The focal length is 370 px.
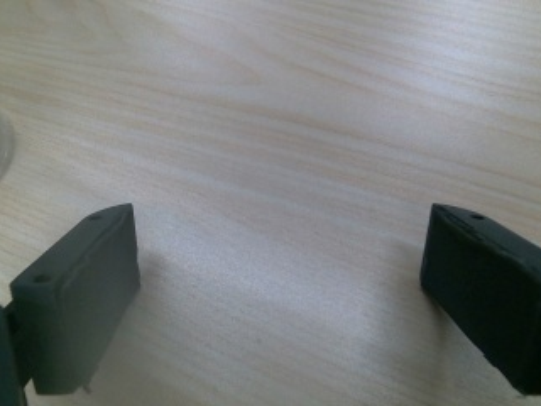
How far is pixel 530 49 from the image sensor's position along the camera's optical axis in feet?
0.537

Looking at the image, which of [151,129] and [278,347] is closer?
[278,347]

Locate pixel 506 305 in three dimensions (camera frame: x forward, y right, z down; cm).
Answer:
(7.2, 4.5, 1.9)

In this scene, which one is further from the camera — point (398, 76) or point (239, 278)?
point (398, 76)

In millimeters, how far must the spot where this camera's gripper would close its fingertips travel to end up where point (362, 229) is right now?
28

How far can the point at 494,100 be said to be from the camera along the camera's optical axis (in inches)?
5.85

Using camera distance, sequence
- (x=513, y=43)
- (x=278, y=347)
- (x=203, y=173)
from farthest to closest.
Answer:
(x=513, y=43)
(x=203, y=173)
(x=278, y=347)

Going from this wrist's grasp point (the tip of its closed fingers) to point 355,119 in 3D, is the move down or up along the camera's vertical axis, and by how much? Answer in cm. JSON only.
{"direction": "up", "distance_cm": 3.8}

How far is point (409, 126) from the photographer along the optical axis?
14.0 centimetres

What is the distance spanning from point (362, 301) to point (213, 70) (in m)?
0.105

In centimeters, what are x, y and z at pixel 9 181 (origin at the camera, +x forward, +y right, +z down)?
(12.0, -9.0, -0.7)

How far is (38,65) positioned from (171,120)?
0.066m

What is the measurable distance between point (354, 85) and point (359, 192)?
0.162ft

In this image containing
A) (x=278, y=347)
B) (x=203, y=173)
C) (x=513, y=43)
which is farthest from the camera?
(x=513, y=43)

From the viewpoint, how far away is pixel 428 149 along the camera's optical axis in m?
0.136

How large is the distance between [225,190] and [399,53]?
0.324ft

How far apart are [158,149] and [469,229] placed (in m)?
0.099

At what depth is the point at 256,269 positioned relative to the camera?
11.1 cm

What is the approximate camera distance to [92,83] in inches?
5.62

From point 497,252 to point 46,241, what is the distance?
0.120 meters

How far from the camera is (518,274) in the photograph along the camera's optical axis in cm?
6.9

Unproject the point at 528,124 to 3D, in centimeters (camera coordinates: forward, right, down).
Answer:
(14.4, 9.7, -3.0)

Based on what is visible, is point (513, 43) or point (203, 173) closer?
point (203, 173)

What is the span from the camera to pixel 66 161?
0.410 ft

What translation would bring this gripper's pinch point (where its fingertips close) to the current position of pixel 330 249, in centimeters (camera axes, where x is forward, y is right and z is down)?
(0.2, 1.7, 0.8)

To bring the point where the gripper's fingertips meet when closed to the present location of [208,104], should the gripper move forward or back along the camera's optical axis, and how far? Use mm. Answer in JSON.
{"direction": "forward", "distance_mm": 28}

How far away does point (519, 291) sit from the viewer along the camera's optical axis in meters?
0.069
